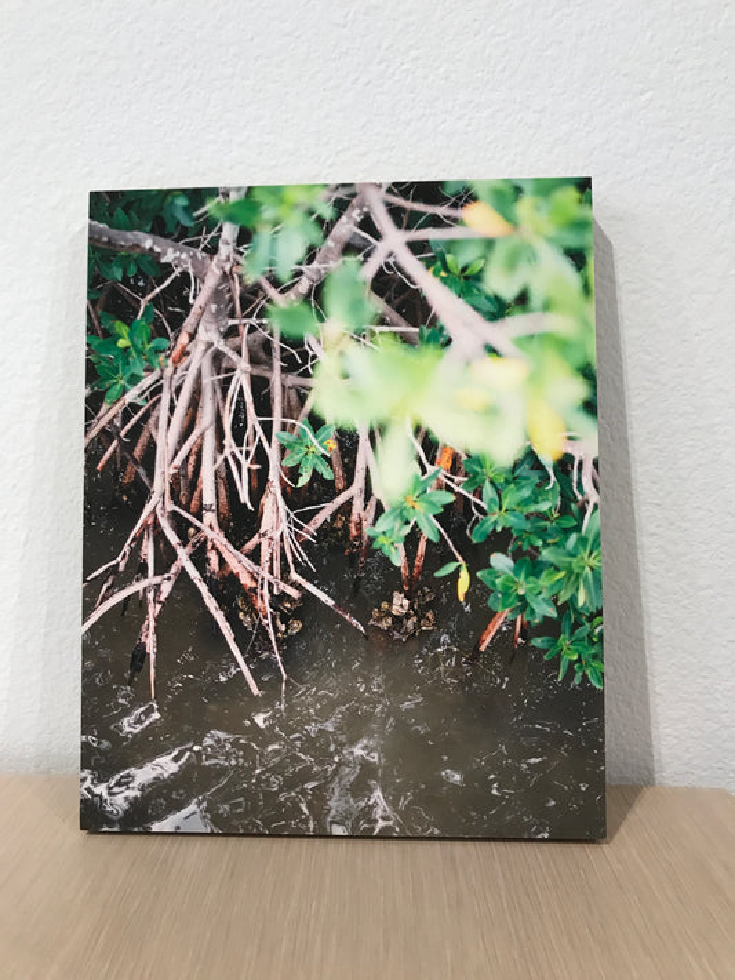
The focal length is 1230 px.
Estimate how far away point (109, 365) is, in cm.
48.9
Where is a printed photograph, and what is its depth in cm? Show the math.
Position in the image: (345, 514)
Opposite edges: (345, 184), (345, 834)
Size in the image = 834 − 184 = 650 px
Physical size ≈ 25.4 cm
Distance from the camera = focal length × physical size / size in the image = 1230 × 25.4 / 650 = 48.1 cm
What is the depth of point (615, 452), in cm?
50.2
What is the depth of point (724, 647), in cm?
50.5
